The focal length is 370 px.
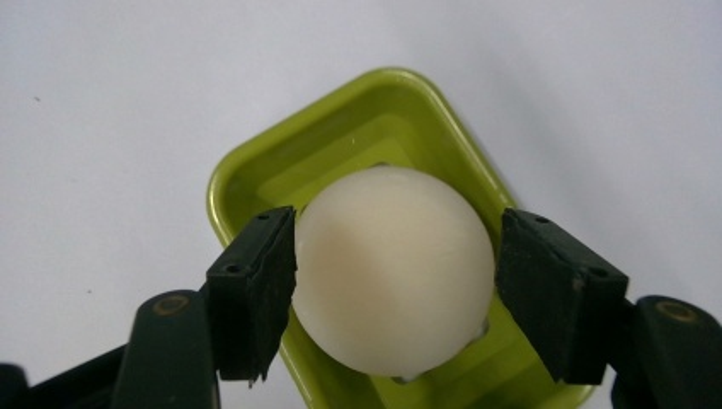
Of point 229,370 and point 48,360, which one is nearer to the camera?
point 229,370

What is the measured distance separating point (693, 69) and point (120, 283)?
267mm

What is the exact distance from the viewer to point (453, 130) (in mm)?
128

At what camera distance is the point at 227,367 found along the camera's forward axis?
0.225 ft

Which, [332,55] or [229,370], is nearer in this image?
[229,370]

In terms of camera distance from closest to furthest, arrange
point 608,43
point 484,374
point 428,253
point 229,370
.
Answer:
point 229,370, point 428,253, point 484,374, point 608,43

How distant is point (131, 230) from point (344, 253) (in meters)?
0.109

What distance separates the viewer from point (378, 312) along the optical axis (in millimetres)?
111

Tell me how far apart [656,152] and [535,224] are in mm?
115

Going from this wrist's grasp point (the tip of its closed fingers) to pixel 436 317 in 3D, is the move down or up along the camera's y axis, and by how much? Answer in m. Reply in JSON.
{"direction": "down", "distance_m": 0.028}

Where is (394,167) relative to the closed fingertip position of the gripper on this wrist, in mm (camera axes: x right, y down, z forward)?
(2, -18, 10)

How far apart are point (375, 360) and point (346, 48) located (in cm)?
13.4

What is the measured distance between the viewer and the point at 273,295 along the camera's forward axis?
78mm

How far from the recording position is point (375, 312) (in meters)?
0.111

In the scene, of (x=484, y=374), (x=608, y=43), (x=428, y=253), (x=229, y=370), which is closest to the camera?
(x=229, y=370)

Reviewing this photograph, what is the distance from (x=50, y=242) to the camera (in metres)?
0.165

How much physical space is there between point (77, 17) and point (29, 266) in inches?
4.83

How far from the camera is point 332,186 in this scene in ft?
0.398

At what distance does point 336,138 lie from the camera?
14.6cm

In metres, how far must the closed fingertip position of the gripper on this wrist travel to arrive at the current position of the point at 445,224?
0.017

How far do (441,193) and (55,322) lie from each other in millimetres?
172

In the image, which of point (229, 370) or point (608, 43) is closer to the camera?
point (229, 370)

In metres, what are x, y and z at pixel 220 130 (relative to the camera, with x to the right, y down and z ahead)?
(-0.064, -0.034, 0.169)

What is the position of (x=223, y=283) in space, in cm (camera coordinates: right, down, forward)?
(-2.4, 1.4, 6.5)

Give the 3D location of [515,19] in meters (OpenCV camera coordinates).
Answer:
(0.071, -0.085, 0.169)

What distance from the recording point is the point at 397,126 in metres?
0.150

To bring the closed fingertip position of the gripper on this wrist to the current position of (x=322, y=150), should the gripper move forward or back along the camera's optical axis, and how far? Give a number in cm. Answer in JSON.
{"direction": "forward", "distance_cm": 3.5}
